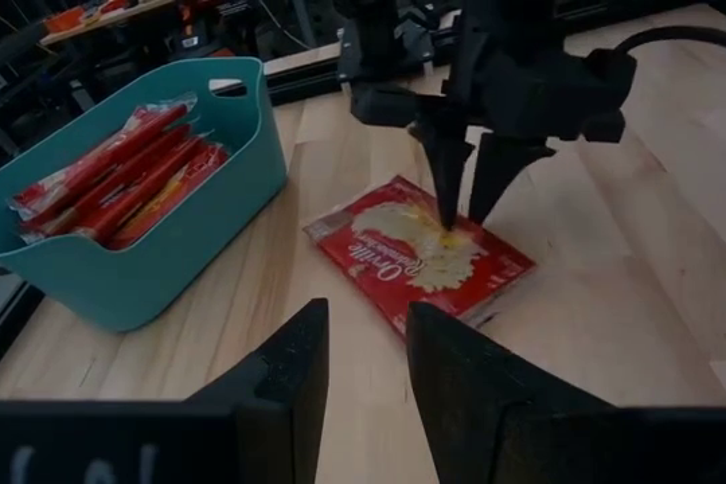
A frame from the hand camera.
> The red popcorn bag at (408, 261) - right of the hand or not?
Yes
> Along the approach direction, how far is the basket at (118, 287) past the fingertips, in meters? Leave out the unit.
0.202
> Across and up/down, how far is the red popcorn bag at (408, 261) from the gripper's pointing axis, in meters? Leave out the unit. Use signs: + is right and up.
(0.043, -0.066)
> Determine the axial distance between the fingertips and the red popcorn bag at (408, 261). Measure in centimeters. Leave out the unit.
20.6
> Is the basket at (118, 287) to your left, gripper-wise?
Yes
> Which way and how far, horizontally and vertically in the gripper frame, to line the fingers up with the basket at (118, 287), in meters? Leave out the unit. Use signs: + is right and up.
(-0.175, -0.086)
